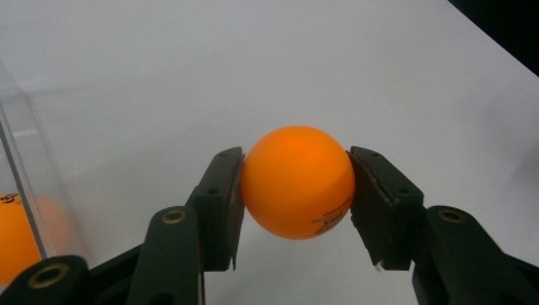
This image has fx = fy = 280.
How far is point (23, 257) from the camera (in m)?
0.12
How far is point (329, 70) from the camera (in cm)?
28.4
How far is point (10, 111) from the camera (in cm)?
17.9
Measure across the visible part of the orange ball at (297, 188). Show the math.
True size ≈ 3.4 cm
Endpoints: (297, 126), (297, 238)
Apparent size = 238 − 126 = 112 px
